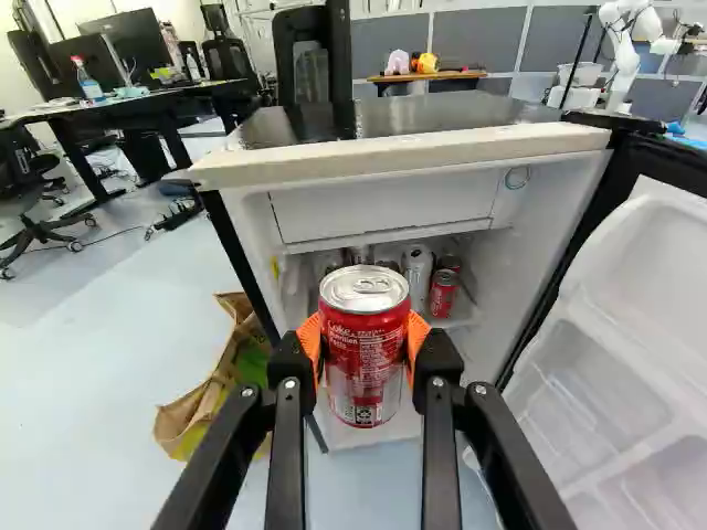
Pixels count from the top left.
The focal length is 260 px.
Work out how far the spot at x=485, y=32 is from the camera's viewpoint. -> Estimated at 237.4 centimeters.
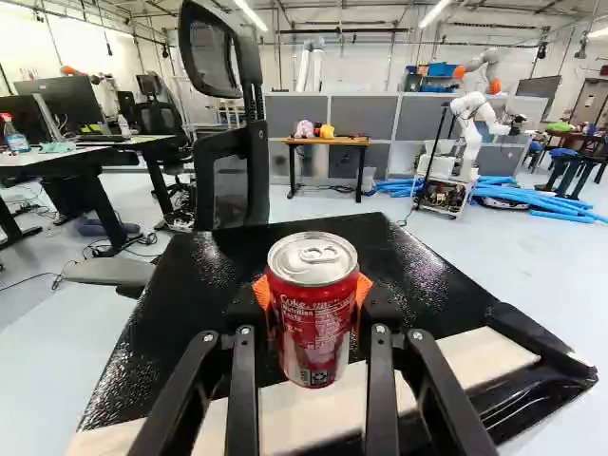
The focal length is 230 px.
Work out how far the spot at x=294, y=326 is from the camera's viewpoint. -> Estimated at 13.8 centimeters.
